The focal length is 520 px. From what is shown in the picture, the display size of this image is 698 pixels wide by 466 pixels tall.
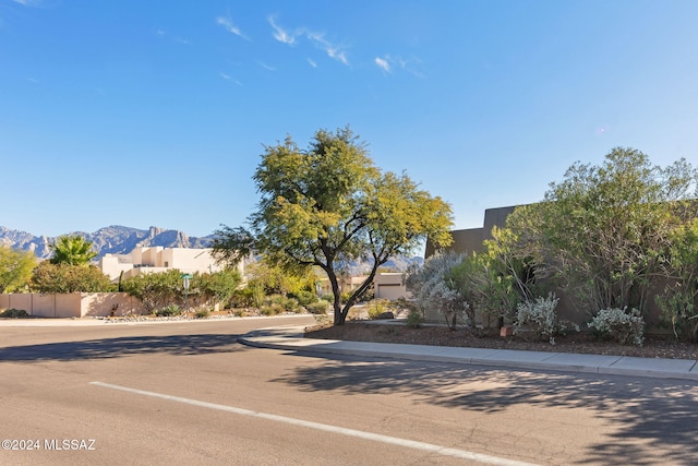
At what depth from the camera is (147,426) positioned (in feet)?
22.9

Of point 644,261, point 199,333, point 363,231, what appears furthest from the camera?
point 199,333

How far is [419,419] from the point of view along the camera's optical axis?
718 centimetres

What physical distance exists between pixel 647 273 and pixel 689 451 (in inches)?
328

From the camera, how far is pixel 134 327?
27.9m

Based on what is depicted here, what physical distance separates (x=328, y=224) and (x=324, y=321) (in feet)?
21.4

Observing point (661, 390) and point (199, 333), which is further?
point (199, 333)

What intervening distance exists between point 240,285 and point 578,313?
117 feet

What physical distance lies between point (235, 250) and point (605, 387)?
1358 cm

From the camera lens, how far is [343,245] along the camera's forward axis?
753 inches

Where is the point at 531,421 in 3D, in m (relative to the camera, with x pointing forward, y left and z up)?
(6.96, -2.45, -2.53)

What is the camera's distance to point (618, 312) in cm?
1293

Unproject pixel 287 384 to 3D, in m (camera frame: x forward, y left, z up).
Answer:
(10.02, 1.19, -2.93)

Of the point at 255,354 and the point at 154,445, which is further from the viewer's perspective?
the point at 255,354

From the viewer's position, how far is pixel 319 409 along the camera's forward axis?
25.7ft

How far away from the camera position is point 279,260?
1986 centimetres

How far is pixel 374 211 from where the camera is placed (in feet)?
58.3

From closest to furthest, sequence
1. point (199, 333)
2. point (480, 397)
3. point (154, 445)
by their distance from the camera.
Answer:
point (154, 445)
point (480, 397)
point (199, 333)

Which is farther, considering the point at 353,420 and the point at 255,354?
the point at 255,354

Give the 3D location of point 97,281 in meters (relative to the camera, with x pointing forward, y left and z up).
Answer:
(39.91, 19.34, -3.69)

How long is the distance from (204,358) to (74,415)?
6.63m

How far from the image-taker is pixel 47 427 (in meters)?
7.02

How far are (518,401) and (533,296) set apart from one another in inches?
298
